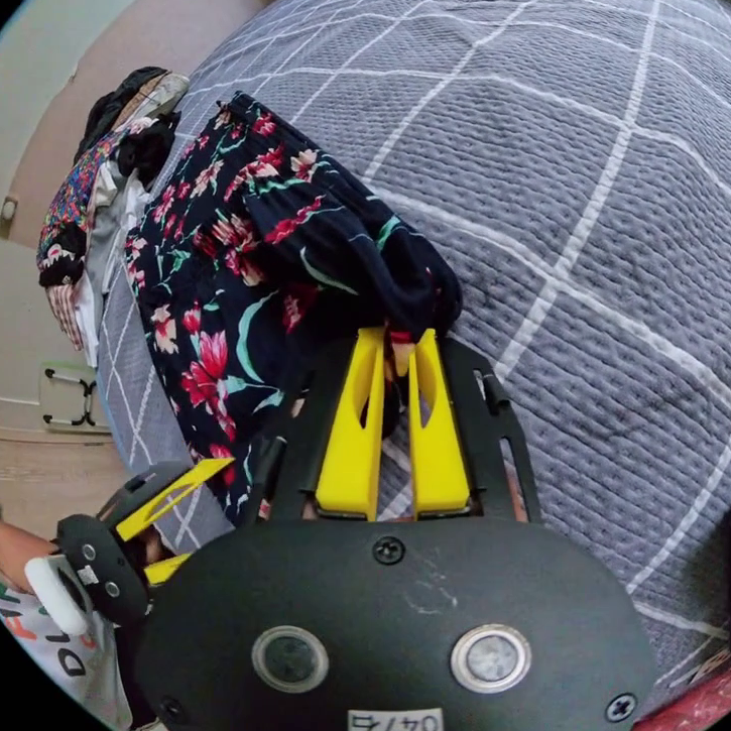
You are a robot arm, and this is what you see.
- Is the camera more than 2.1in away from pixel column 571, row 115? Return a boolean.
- True
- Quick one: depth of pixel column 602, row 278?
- 114mm
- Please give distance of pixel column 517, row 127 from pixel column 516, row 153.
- 32mm
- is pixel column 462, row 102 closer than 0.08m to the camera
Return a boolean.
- False
